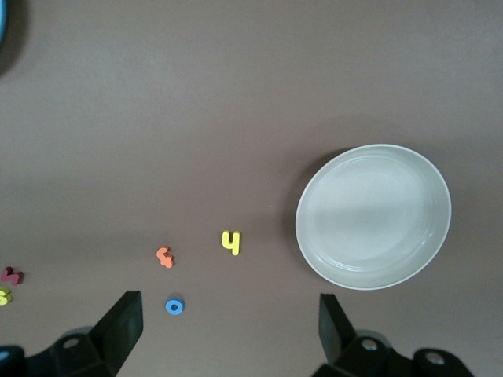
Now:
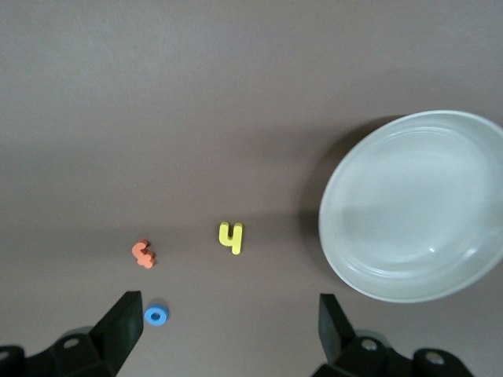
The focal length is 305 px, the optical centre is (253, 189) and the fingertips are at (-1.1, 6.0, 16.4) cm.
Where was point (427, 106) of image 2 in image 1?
[373, 140]
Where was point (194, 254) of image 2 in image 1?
[203, 255]
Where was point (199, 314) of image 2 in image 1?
[208, 305]
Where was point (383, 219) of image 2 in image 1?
[345, 224]
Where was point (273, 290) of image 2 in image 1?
[266, 284]
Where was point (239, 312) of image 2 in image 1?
[240, 303]
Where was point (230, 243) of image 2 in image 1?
[231, 246]
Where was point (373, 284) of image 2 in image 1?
[342, 276]
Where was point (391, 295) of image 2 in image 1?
[356, 284]
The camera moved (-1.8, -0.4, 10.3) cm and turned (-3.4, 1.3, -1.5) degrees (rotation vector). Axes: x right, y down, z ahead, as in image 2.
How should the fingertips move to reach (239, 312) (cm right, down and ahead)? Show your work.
Match in image 1: (240, 303)
Lens distortion: small
With the camera's turn undone = (240, 303) rotated by (3.4, -1.3, 1.5) degrees = (231, 282)
Shift in y = 282 - 312 = -30 px
Pixels from centre = 282 - 189 = 93 px
Depth = (focal length · move down - pixels from centre · move ahead) / shift = (305 · (-0.4) - 93 · 10.3) / (-30) = (-122 - 957.9) / (-30) = -1079.9 / (-30) = 36.0 cm
Right of the camera = (x - centre x) · depth / focal length = (239 - 253) · 36.0 / 305 = -1.7 cm
Down from the camera = (y - centre y) · depth / focal length = (312 - 189) · 36.0 / 305 = 14.5 cm
Offset = (right, down, depth) - fingertips = (-1.7, 14.5, 36.0) - (-1.1, 6.0, 16.4) = (-0.6, 8.5, 19.6) cm
Between the fingers? no
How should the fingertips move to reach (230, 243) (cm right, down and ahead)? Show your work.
Match in image 1: (231, 246)
Lens distortion: small
With the camera's turn undone = (231, 246) rotated by (3.4, -1.3, 1.5) degrees = (223, 227)
Shift in y = 227 - 243 = -16 px
Pixels from centre = 227 - 189 = 38 px
Depth = (focal length · move down - pixels from centre · move ahead) / shift = (305 · (-0.4) - 38 · 10.3) / (-16) = (-122 - 391.4) / (-16) = -513.4 / (-16) = 32.1 cm
Right of the camera = (x - centre x) · depth / focal length = (230 - 253) · 32.1 / 305 = -2.4 cm
Down from the camera = (y - centre y) · depth / focal length = (243 - 189) · 32.1 / 305 = 5.7 cm
Offset = (right, down, depth) - fingertips = (-2.4, 5.7, 32.1) - (-1.1, 6.0, 16.4) = (-1.3, -0.3, 15.7) cm
Between the fingers? no
